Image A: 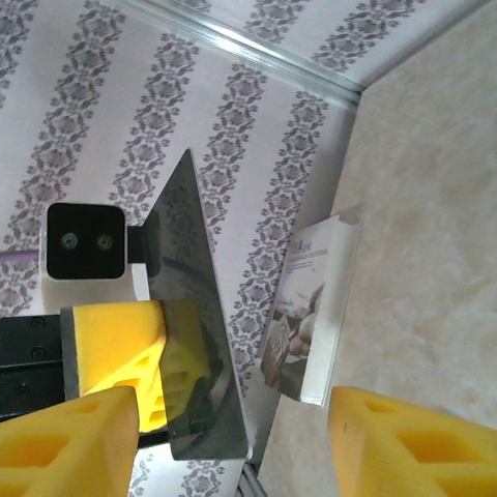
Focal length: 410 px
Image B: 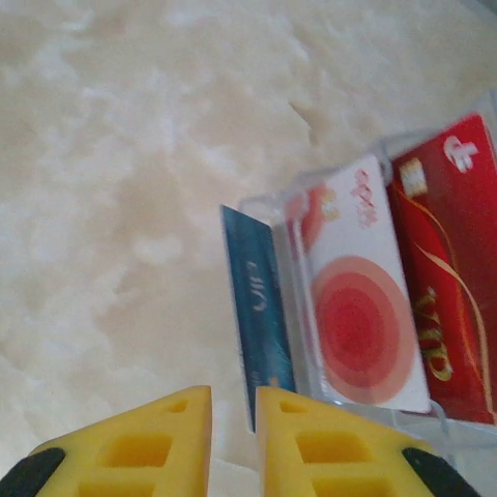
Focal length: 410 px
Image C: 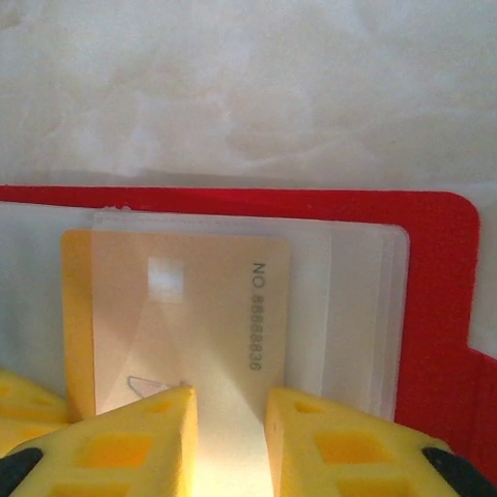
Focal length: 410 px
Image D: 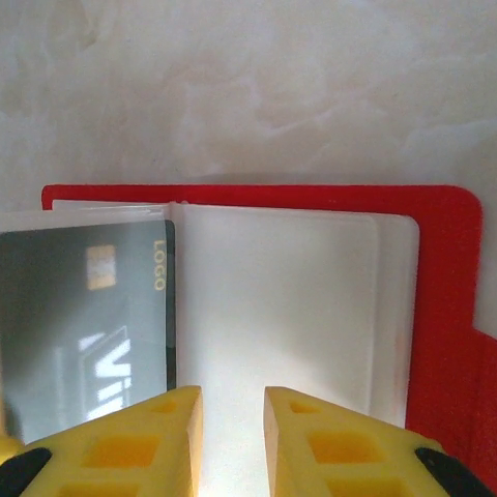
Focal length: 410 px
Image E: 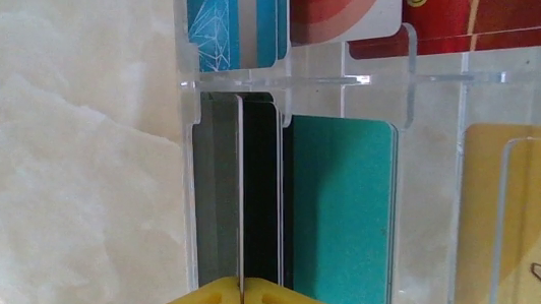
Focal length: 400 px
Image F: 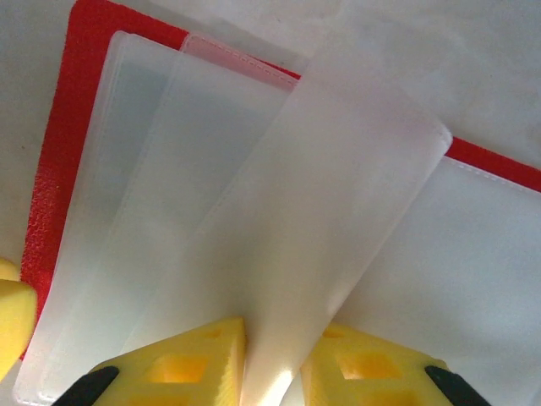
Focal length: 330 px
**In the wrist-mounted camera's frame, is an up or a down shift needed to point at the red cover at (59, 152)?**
Up.

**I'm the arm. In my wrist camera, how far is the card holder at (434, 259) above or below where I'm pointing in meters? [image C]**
0.037 m up.

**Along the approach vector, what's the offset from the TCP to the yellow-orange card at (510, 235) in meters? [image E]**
0.013 m.

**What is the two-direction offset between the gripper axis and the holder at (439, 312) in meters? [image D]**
0.043 m to the right / 0.024 m up.

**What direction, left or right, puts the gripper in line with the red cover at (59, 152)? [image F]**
Left.

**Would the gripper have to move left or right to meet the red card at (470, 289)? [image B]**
Right.

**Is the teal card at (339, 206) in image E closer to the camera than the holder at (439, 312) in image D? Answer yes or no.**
No.

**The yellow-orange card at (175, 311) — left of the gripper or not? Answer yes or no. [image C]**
Yes.

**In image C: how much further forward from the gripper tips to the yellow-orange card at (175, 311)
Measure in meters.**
0.010 m.

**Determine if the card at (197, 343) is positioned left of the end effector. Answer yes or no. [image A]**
Yes.

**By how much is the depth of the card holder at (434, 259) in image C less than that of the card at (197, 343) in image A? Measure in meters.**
0.041 m.

